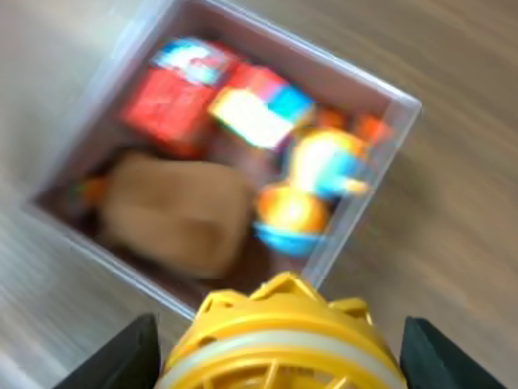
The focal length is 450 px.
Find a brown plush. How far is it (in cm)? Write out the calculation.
Position in the image: (175, 202)
Edges: (106, 187), (244, 233)
Apparent span = √((244 - 106)² + (233 - 187)²) = 145 px
Physical span ≈ 10.1 cm
Distance = focal length · physical span / apparent span = 450 · 10.1 / 145 = 31.3 cm
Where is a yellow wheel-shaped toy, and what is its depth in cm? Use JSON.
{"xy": [279, 359], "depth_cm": 7.3}
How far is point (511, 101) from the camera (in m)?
0.39
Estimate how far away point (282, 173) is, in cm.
36.1
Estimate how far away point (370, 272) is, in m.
0.36
